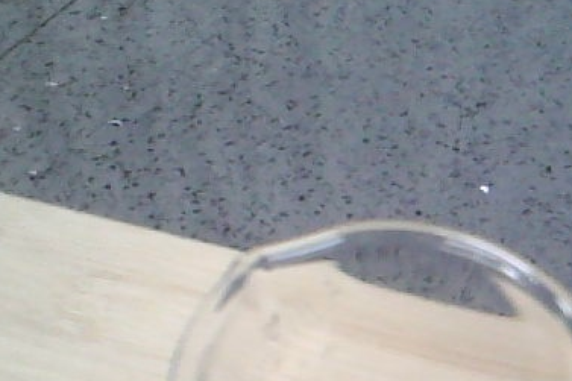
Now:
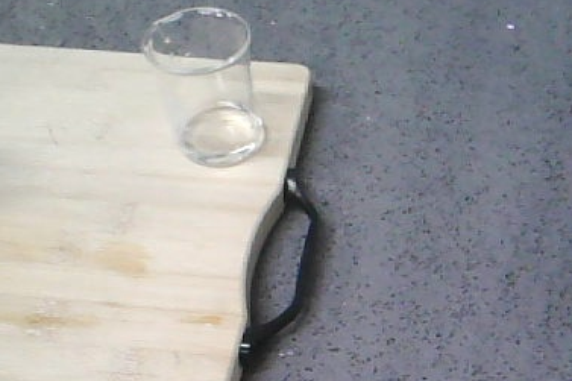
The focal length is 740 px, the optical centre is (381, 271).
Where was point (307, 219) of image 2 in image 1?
out of view
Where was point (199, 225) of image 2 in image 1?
out of view
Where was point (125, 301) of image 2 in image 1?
out of view
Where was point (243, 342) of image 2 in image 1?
out of view
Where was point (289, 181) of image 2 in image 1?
out of view
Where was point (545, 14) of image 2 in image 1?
out of view
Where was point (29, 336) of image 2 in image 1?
out of view
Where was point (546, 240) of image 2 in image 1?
out of view
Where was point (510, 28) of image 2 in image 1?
out of view
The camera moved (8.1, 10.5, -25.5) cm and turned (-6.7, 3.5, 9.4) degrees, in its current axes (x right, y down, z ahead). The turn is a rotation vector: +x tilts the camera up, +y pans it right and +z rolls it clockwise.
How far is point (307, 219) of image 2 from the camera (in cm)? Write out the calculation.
Match in image 1: out of view, so can't triangulate
Depth ~ 37.3 cm
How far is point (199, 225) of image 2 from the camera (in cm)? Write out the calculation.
Match in image 1: out of view, so can't triangulate
Depth ~ 34.7 cm
